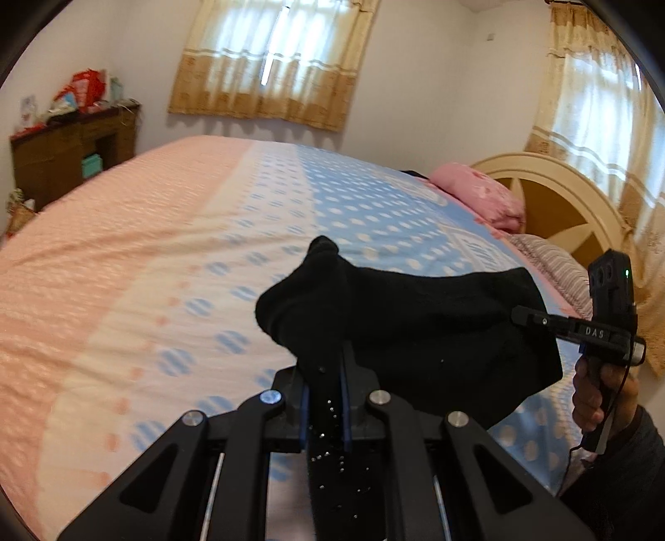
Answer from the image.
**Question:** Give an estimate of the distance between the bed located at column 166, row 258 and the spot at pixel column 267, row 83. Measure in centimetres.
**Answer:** 203.7

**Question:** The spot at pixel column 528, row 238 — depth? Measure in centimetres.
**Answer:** 86.1

